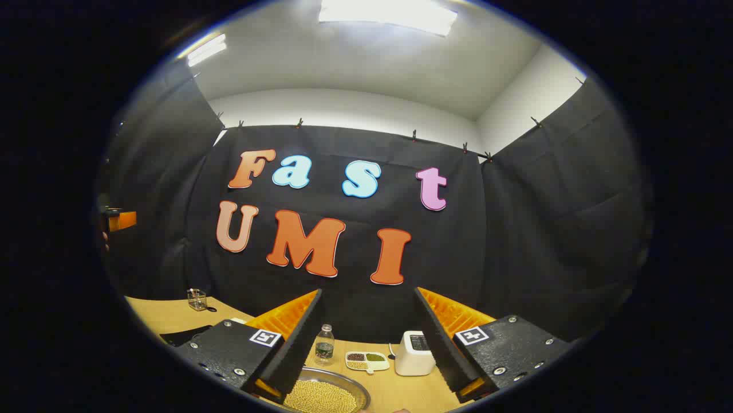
<question>i need the depth for the surface at (323, 201)
Answer in cm. Leave out the unit.</question>
<answer>90.1</answer>
<question>The surface at (353, 209) further away than the surface at (496, 137)?</question>
<answer>no</answer>
<question>What's the distance from my viewpoint to the surface at (335, 149)? Answer in cm. Leave out the unit.</question>
<answer>102.2</answer>
<question>Is the surface at (449, 168) more than 200 cm from where the picture was taken?</question>
<answer>no</answer>
<question>What's nearer the camera in this picture, the surface at (476, 96) or the surface at (353, 214)?</question>
<answer>surface at (353, 214)</answer>
<question>In the actual world, the surface at (353, 209) is how far from the surface at (476, 96)? Answer in cm. Leave out the unit.</question>
<answer>211.2</answer>
